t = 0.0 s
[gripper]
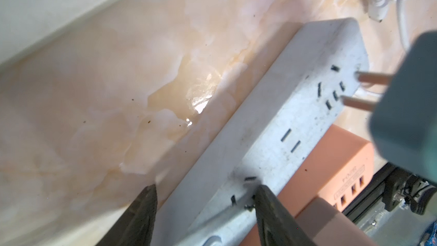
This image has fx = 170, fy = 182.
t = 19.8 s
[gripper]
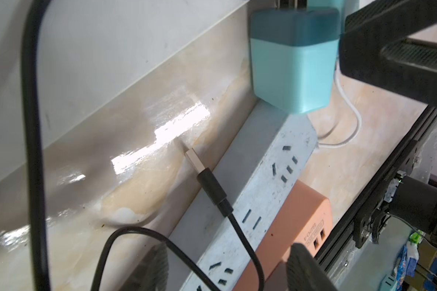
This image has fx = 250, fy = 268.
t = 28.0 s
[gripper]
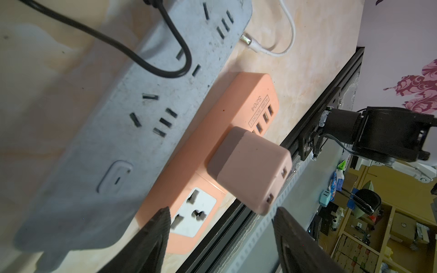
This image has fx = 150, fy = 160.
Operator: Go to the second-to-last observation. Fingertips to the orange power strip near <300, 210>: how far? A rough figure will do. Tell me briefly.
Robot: Roughly 11 centimetres.
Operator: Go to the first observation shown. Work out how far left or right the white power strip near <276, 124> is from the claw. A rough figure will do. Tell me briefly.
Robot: Should be 3 centimetres to the right.
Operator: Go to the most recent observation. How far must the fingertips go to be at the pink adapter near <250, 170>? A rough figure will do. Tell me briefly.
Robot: The gap is 3 centimetres.
